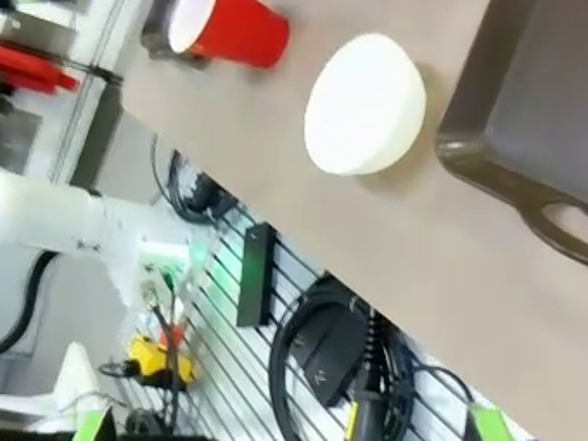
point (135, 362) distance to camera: 95.6cm
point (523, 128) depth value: 40.2cm
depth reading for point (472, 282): 41.2cm
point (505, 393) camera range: 37.0cm
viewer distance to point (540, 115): 39.2cm
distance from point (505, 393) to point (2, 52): 393.2cm
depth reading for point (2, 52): 357.0cm
